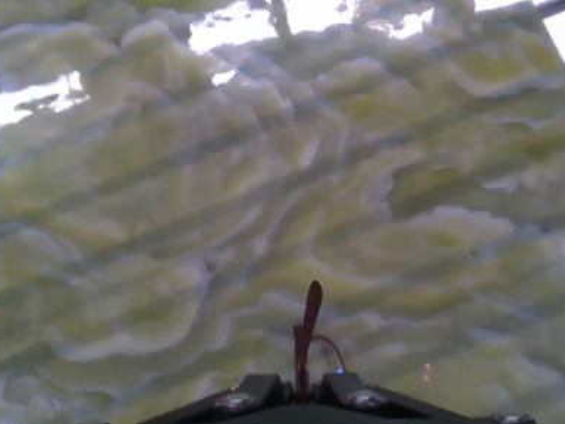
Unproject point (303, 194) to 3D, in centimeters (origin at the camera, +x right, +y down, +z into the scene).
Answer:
(1.2, -1.0, 38.2)

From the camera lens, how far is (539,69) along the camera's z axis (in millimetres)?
378

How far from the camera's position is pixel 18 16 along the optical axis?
1.448 feet

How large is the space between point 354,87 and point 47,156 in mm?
191

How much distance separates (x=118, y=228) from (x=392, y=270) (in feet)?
0.530

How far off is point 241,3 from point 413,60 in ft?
0.378

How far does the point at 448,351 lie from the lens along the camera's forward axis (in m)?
0.348

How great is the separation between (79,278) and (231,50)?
0.164m

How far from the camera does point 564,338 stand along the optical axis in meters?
0.341

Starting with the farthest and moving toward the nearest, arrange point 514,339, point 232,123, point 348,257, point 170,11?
point 170,11, point 232,123, point 348,257, point 514,339

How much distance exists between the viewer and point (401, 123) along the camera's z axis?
0.383m

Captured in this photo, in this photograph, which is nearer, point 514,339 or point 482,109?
point 514,339

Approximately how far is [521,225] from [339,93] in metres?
0.130

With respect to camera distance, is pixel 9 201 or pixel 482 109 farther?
pixel 9 201

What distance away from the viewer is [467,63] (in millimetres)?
386

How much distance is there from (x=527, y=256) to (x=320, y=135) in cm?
13.4

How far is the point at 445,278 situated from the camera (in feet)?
1.174

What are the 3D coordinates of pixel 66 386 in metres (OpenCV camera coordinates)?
(-0.119, 0.096, 0.376)

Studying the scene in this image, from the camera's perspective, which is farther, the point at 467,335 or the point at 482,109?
the point at 482,109

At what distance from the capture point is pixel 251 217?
38.3 centimetres

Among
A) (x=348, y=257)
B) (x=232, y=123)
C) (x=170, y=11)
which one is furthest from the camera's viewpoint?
(x=170, y=11)

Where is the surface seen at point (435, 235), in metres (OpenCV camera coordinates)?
(0.085, 0.013, 0.364)

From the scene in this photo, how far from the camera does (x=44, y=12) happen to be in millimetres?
439
